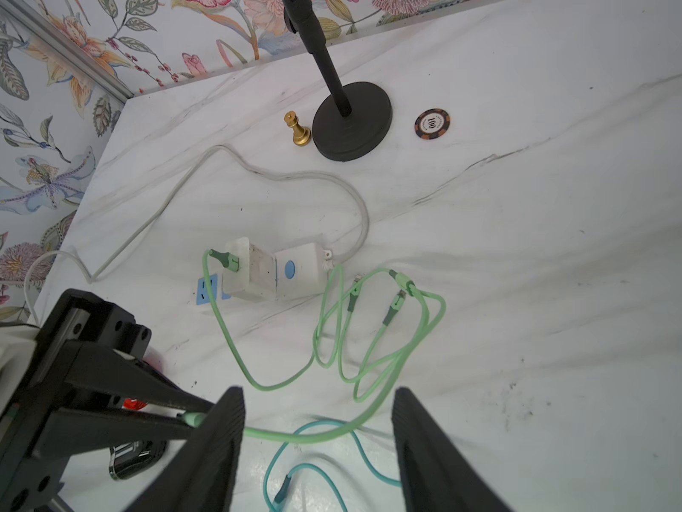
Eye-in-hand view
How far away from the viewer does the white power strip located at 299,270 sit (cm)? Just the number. 32.2
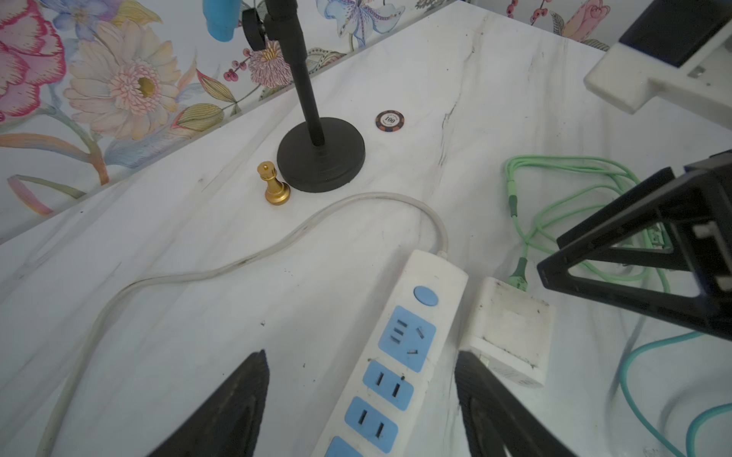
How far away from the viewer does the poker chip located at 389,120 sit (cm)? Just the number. 36.1
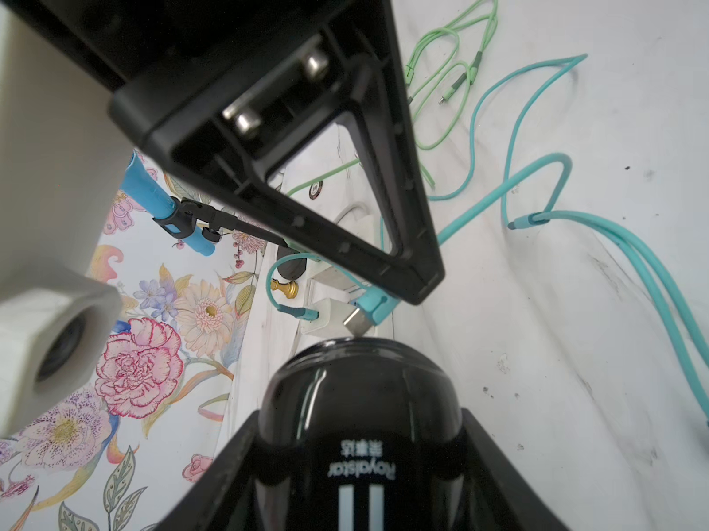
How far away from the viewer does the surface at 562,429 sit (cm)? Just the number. 18.9
